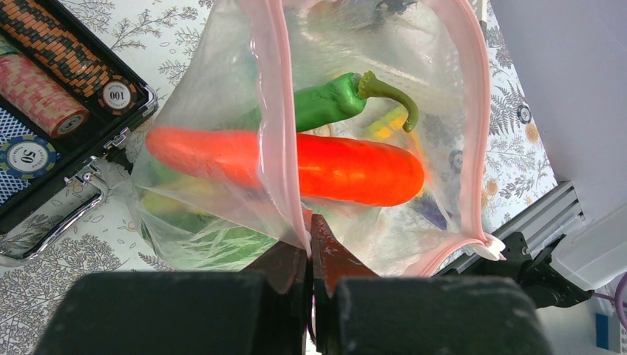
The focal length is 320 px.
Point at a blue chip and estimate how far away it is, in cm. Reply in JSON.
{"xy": [29, 157], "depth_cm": 28.2}
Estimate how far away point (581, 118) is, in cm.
61.0
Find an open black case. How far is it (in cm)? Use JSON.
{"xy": [52, 186], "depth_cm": 28.2}
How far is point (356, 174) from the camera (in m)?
0.15
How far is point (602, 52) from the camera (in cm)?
54.8
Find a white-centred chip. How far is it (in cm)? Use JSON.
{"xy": [119, 95], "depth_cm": 32.3}
